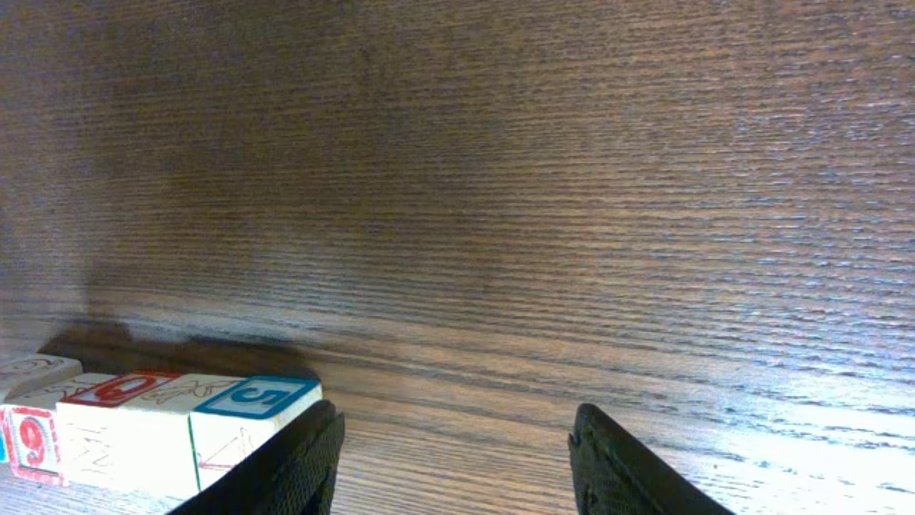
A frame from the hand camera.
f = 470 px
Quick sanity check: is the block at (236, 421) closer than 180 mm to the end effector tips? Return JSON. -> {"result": true}
